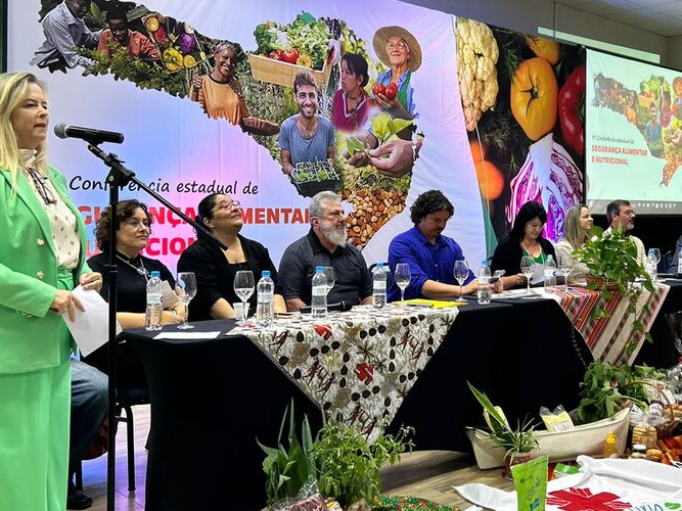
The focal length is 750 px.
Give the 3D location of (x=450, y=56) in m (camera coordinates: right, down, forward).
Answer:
(0.98, -1.79, 6.61)

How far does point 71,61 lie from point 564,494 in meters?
3.58

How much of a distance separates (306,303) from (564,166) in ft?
15.8

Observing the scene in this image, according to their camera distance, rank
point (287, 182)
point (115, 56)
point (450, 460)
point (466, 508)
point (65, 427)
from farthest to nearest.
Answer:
point (287, 182) > point (115, 56) > point (450, 460) > point (466, 508) > point (65, 427)

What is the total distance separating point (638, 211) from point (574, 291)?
5.34 m

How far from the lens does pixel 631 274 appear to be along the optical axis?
3.71 metres

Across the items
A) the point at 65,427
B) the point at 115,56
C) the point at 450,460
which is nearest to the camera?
the point at 65,427

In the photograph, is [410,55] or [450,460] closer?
[450,460]

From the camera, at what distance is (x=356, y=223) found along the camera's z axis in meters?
6.03

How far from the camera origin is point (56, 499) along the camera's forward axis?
7.87 ft

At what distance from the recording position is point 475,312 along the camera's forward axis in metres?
3.27

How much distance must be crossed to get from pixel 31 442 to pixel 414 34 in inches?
197

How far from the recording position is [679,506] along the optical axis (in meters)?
2.75

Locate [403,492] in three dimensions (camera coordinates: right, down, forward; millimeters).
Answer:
(261, 974, 3133)

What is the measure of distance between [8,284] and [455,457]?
2225 millimetres

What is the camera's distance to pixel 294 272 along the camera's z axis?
369 centimetres

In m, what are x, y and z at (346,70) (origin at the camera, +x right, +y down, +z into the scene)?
(0.04, -1.47, 5.90)

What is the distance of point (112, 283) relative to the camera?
2059 mm

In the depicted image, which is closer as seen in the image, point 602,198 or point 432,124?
point 432,124

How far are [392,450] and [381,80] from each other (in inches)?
156

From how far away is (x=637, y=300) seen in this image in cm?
388

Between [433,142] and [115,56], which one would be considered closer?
[115,56]

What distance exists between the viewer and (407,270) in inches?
133
